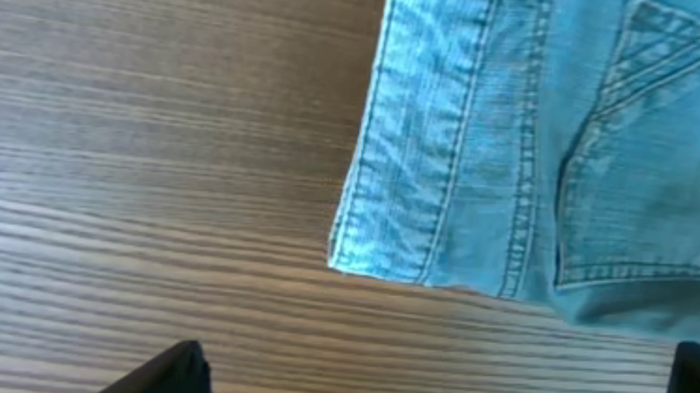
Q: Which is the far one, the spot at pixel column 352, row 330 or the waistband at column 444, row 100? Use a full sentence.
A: As for the spot at pixel column 352, row 330 and the waistband at column 444, row 100, the farther away is the spot at pixel column 352, row 330.
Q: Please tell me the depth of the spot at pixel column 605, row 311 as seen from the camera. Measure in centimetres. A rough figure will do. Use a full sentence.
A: From the lens, the spot at pixel column 605, row 311 is about 28 centimetres away.
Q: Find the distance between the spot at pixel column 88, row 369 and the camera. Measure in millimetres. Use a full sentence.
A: The spot at pixel column 88, row 369 appears at a camera distance of 308 millimetres.
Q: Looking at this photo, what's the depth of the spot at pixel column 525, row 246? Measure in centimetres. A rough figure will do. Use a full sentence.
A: Looking through the camera, the spot at pixel column 525, row 246 is about 25 centimetres away.
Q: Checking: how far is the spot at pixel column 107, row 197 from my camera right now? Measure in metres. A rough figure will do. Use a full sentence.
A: Looking through the camera, the spot at pixel column 107, row 197 is about 0.27 metres away.
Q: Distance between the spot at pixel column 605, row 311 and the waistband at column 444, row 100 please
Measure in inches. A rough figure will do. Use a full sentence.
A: The 3D distance between the spot at pixel column 605, row 311 and the waistband at column 444, row 100 comes to 6 inches.
